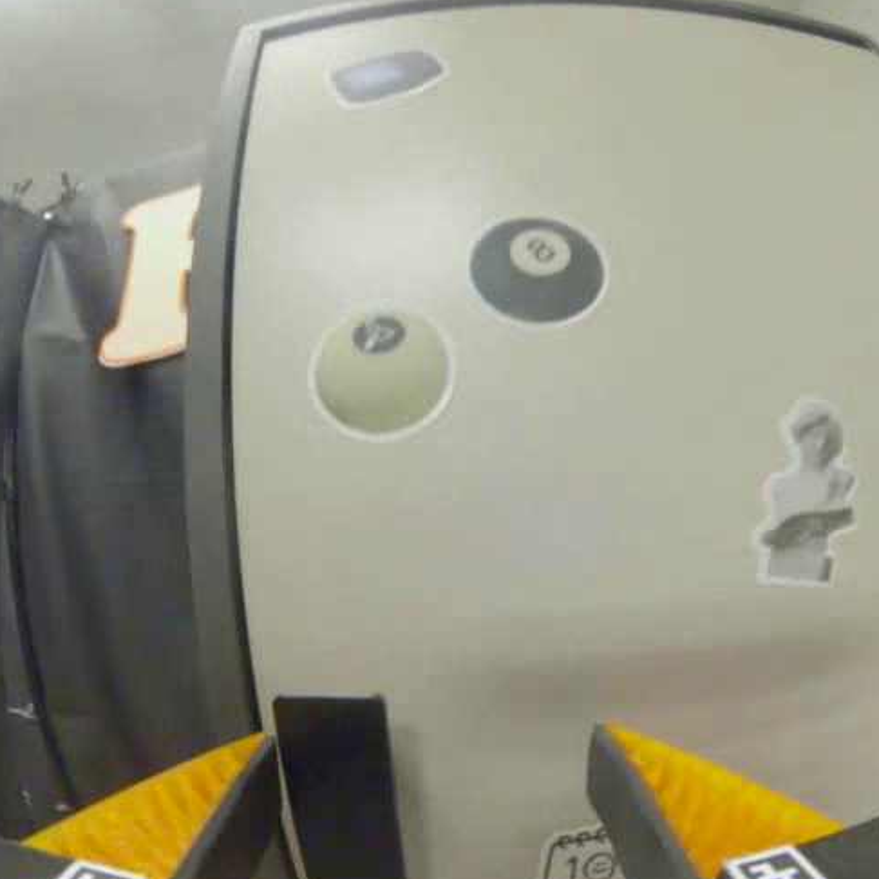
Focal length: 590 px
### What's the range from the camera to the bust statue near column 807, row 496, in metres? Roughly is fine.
0.15 metres

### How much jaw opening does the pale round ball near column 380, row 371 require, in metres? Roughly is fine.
0.04 metres

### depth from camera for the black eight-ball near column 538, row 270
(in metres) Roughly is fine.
0.15 metres

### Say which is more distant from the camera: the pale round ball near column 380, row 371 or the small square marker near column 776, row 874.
The pale round ball

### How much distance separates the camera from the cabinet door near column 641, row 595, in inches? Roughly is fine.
6 inches

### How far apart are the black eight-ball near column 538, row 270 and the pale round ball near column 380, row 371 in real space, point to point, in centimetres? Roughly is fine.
6 centimetres

